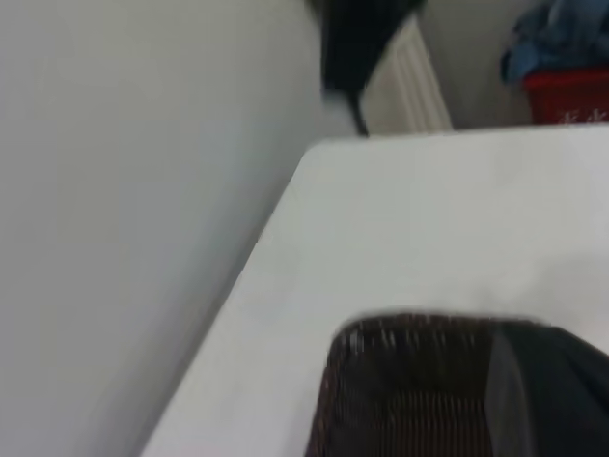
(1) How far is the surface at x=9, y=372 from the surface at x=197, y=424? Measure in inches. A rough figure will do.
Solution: 9 inches.
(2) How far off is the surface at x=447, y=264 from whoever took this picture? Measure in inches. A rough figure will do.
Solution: 30 inches.
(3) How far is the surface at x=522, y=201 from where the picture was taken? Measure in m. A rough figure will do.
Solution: 0.79 metres.
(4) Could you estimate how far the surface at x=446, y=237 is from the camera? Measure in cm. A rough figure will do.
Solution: 78 centimetres.
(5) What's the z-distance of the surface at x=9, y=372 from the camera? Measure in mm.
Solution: 615 millimetres.
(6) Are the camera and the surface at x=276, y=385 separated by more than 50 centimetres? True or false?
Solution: True.
